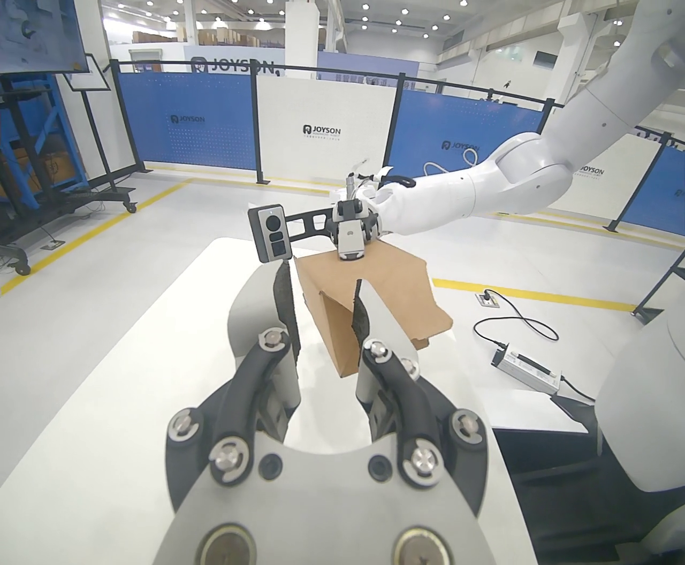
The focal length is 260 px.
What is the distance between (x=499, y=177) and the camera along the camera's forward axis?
0.378 meters

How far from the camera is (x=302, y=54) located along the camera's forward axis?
3387 mm

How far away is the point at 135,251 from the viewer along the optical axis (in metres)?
1.700

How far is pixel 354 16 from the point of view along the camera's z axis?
15.780 feet

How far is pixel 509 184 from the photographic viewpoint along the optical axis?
378 millimetres

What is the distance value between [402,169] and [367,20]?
15.072 ft

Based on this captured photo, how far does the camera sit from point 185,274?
566mm

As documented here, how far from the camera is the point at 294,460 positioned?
5.8cm

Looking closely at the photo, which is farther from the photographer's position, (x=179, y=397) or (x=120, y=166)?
(x=120, y=166)

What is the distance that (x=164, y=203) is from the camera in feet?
7.817

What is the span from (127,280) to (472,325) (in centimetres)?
201.1

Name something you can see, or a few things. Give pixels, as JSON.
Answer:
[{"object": "carton", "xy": [397, 287]}]

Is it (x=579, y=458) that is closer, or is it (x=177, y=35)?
(x=579, y=458)

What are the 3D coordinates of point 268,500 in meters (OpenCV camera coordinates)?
(-0.012, 0.044, 0.051)

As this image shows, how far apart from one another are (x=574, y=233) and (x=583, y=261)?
73.6 cm

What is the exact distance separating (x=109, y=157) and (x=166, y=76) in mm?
1049

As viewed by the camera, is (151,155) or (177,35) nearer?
(151,155)

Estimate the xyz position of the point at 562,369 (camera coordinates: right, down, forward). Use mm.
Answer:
(1175, 409, 1211)
